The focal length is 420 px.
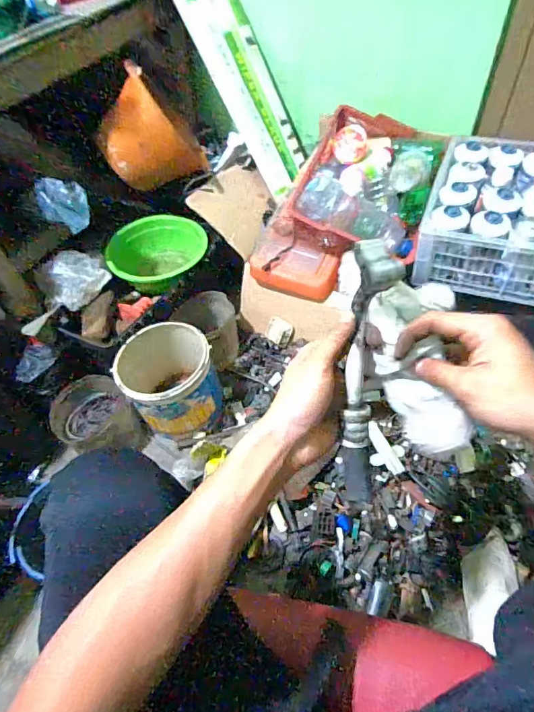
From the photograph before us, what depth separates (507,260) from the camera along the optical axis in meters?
0.75

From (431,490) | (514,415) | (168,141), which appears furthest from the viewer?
(168,141)

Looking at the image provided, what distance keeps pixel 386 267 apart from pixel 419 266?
0.56 metres

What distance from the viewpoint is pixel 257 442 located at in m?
0.33

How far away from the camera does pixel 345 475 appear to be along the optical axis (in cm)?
77.0

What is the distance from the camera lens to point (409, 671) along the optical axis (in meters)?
0.46

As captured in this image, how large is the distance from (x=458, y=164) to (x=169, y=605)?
2.939ft

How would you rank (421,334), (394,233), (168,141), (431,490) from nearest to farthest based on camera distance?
1. (421,334)
2. (431,490)
3. (394,233)
4. (168,141)

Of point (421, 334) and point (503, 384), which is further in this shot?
point (421, 334)

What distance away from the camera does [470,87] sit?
34.06 inches

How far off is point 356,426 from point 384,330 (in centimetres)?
8.4

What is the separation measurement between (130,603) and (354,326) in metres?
0.26

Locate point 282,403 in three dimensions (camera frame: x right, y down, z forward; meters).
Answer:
(0.012, 0.039, 0.335)

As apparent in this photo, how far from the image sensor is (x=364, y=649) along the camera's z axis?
0.48m

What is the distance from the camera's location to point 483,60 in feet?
2.70

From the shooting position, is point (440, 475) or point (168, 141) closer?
point (440, 475)

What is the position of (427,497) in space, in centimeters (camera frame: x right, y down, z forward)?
(28.1, 24.9, 72.5)

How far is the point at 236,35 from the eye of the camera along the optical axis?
92.9cm

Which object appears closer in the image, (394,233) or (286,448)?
(286,448)

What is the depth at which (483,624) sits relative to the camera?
60.8cm

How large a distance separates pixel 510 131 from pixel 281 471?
0.95 metres

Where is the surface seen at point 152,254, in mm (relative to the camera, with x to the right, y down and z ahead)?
(-277, -245, 1041)

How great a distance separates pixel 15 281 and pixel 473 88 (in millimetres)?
1000
